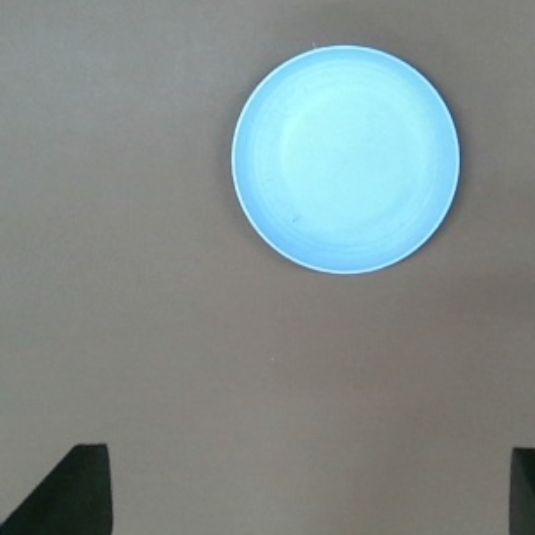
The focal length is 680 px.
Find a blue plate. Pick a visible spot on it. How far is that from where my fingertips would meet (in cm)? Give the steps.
Where the fingertips would meet: at (310, 487), depth ≈ 16.4 cm
Blue plate: at (344, 156), depth ≈ 61.0 cm
Forward = object depth - fingertip depth = 61.0 - 16.4 = 44.6 cm
Right of the fingertips ≈ 0.3 cm
Down from the fingertips ≈ -12.8 cm
Straight-line distance = sqrt(forward^2 + right^2 + down^2) = sqrt(44.6^2 + 0.3^2 + (-12.8)^2) = 46.4 cm
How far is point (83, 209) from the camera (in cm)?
62.9
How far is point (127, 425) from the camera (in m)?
0.667
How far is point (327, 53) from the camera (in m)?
0.582
